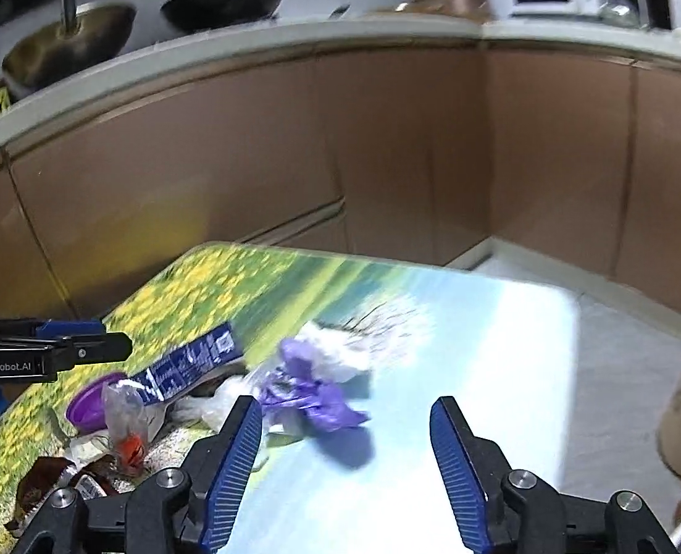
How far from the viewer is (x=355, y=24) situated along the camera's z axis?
66.0 cm

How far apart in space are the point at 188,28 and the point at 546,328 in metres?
0.98

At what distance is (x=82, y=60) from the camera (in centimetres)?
56.1

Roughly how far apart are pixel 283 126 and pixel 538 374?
59.4 cm

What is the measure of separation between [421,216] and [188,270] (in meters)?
0.64

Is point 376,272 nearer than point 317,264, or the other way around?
point 376,272

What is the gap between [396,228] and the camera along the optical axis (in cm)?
94.8

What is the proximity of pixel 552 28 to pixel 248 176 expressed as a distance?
0.86m

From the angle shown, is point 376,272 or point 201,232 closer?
point 376,272

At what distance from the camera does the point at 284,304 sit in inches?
17.31

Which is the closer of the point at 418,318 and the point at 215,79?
the point at 418,318

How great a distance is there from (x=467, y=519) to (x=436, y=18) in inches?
40.34

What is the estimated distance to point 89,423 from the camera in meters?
0.29

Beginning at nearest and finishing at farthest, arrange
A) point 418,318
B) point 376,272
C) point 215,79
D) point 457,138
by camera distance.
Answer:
point 418,318, point 376,272, point 215,79, point 457,138

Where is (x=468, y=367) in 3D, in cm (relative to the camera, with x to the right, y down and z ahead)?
(11.0, 7.6, 30.8)

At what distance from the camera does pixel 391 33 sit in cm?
71.9

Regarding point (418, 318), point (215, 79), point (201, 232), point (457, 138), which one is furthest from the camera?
point (457, 138)

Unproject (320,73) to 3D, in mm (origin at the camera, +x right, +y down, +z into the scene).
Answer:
(-40, -400, 670)

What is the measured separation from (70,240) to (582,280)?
1.30 meters

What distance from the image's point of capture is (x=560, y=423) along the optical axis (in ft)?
0.78

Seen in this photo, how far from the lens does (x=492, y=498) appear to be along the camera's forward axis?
67 millimetres

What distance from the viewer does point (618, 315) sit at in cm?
92.6

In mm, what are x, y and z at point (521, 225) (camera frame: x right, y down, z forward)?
(585, -177, 1136)
